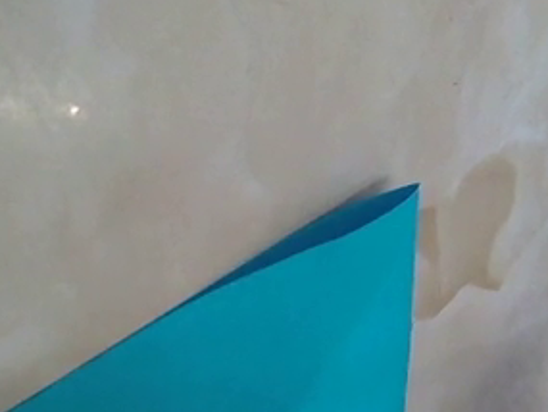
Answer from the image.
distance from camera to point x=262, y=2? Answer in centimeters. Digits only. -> 8.2
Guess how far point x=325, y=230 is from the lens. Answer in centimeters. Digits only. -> 9.8
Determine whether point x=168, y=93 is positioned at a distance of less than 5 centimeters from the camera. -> no
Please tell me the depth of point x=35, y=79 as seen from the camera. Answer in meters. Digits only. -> 0.062
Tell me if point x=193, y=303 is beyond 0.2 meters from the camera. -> no
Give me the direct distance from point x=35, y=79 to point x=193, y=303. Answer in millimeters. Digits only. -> 30
